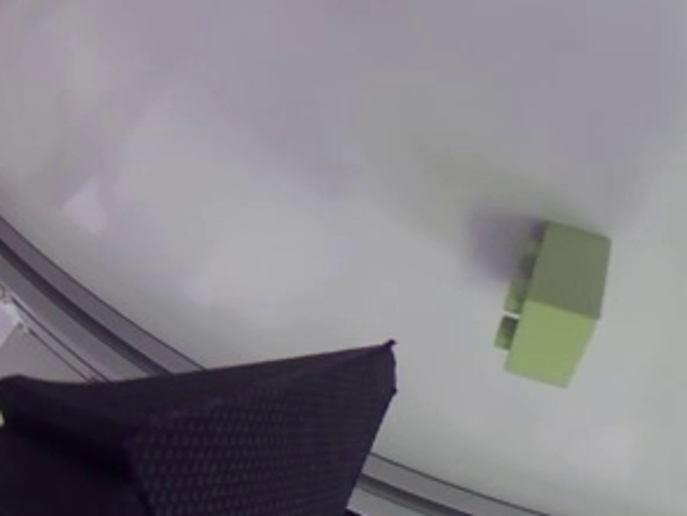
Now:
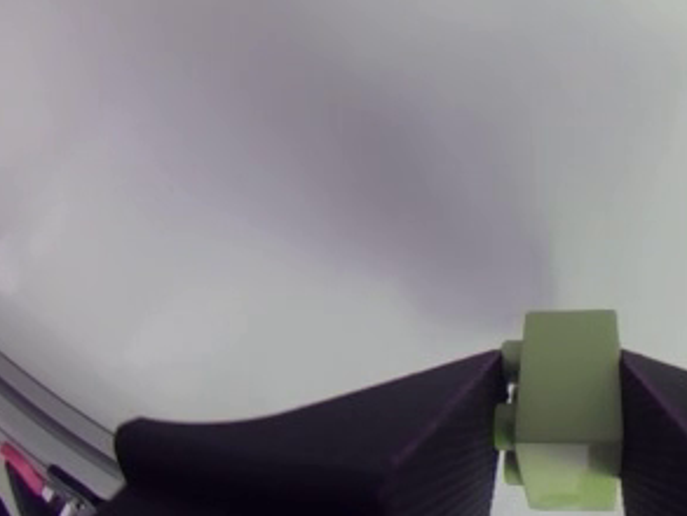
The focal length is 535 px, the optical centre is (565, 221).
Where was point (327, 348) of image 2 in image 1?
[418, 290]
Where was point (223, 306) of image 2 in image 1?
[316, 247]
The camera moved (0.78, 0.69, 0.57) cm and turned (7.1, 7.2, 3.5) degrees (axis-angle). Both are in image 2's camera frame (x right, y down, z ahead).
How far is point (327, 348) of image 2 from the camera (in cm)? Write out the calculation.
Match in image 1: (418, 290)
Lens distortion: too large to triangulate
Estimated depth ~ 15.1 cm
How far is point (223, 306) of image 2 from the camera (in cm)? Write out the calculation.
Match in image 1: (316, 247)
Lens distortion: too large to triangulate
Estimated depth ~ 14.4 cm
